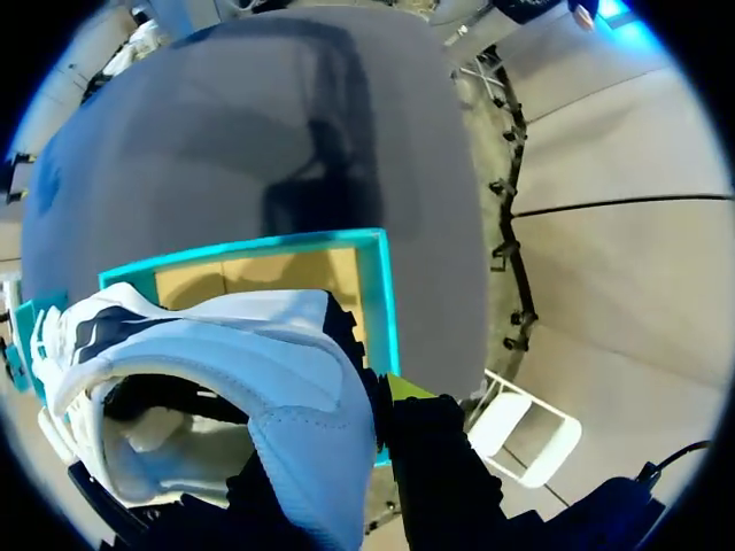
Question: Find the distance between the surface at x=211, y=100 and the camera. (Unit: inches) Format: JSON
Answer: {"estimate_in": 11.4}

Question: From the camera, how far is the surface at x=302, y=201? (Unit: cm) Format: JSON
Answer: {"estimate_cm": 34.6}

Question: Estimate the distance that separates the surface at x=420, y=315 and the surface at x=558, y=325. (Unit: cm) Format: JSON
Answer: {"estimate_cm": 123.5}

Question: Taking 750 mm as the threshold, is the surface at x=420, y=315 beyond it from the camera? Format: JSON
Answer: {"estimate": false}

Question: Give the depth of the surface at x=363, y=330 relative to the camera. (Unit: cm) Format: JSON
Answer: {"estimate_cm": 37.2}

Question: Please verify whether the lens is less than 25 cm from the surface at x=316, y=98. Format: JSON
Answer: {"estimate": false}

